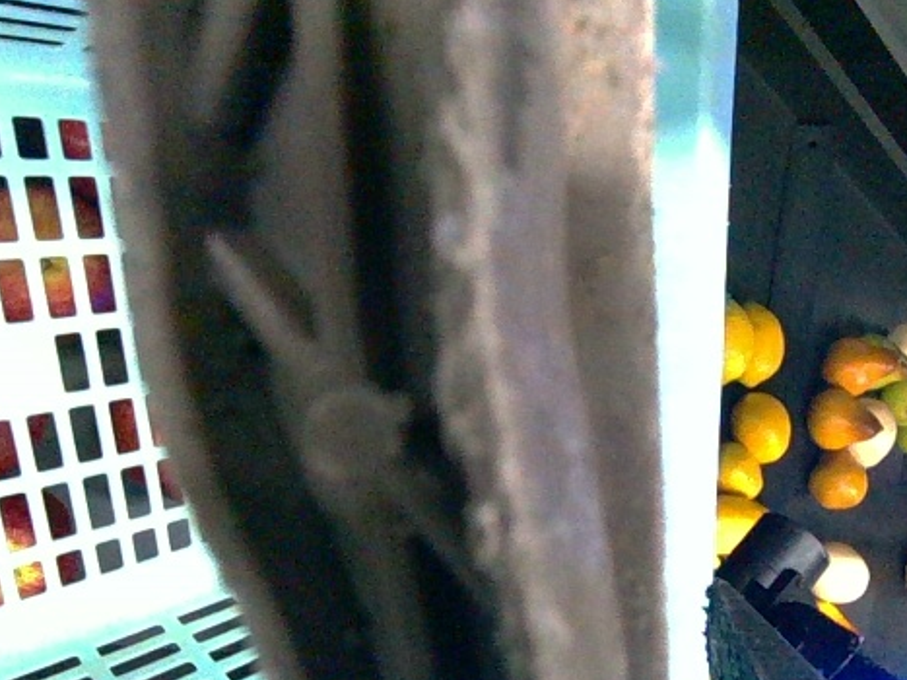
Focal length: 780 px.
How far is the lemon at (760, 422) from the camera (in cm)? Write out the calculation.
Physical size ≈ 7.1 cm
Edges: (740, 402), (785, 447)
Size in pixels = sqrt((785 - 740)^2 + (447 - 402)^2) = 64 px
Distance from the camera = focal length * physical size / size in pixels = 780 * 7.1 / 64 = 86.5 cm
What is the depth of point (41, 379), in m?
0.275
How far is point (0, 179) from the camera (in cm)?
26.2
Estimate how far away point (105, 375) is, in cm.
29.1
